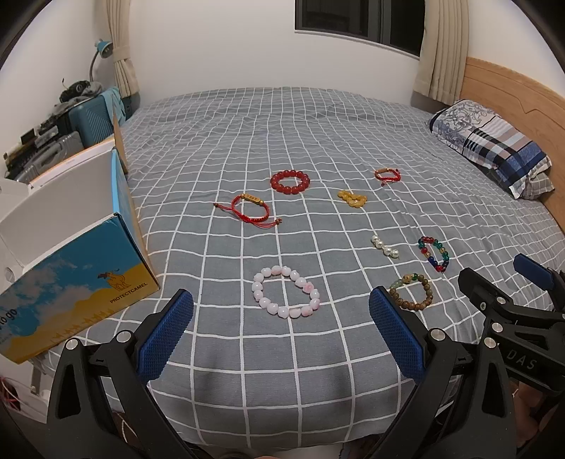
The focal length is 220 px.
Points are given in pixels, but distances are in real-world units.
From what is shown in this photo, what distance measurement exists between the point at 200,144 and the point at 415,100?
136.1 centimetres

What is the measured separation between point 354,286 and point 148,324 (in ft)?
0.710

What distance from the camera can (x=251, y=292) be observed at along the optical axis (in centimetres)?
23.6

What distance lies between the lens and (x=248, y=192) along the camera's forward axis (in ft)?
1.213

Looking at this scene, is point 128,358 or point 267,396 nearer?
point 128,358

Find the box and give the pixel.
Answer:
(71,275)

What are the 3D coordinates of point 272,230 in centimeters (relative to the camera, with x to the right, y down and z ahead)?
(-1.2, -0.3, 30.6)

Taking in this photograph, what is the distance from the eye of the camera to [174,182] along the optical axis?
15.55 inches

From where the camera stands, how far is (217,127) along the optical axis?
27.73 inches

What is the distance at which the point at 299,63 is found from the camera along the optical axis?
92.9 cm

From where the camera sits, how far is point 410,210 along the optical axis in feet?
1.157

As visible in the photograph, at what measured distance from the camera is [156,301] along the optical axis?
210 mm

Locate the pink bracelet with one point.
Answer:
[286, 291]

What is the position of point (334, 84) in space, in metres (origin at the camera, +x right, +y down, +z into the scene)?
(0.308, -0.850, 1.012)

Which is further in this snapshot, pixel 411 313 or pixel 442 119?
pixel 442 119

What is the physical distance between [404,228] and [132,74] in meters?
1.471

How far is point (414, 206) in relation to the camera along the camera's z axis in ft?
1.190

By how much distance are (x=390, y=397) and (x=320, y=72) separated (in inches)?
52.86

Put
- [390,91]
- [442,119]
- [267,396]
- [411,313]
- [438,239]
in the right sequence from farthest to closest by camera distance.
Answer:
[390,91], [442,119], [438,239], [267,396], [411,313]
